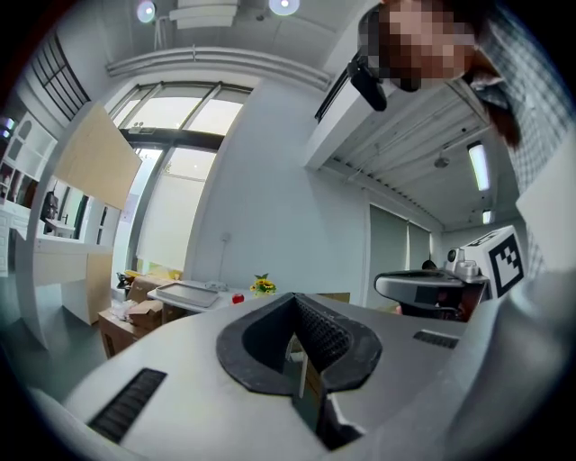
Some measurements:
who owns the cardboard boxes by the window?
Can't tell who owns them from a photo.
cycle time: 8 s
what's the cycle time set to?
The cycle time is 8 s.
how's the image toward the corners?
Dark, with fisheye vignetting
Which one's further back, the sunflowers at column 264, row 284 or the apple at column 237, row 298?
That would be the sunflowers.
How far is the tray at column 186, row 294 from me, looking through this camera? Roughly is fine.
Somewhere near 71 cm.
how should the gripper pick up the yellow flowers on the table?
Grip them low and gently so the petals don't get crushed.
